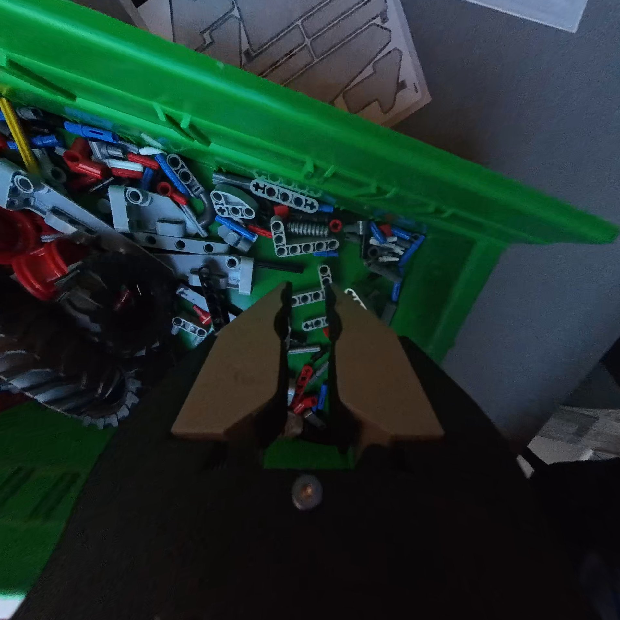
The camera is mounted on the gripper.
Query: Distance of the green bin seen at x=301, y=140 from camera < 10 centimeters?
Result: yes
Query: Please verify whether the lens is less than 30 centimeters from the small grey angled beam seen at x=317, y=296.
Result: yes
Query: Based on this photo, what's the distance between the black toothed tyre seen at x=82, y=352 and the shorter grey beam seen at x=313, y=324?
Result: roughly 12.5 centimeters
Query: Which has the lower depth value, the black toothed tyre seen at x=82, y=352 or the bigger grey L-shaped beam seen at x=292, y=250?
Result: the black toothed tyre
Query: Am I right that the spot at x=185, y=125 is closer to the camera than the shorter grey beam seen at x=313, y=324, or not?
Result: yes
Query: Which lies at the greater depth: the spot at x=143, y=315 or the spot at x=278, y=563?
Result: the spot at x=143, y=315
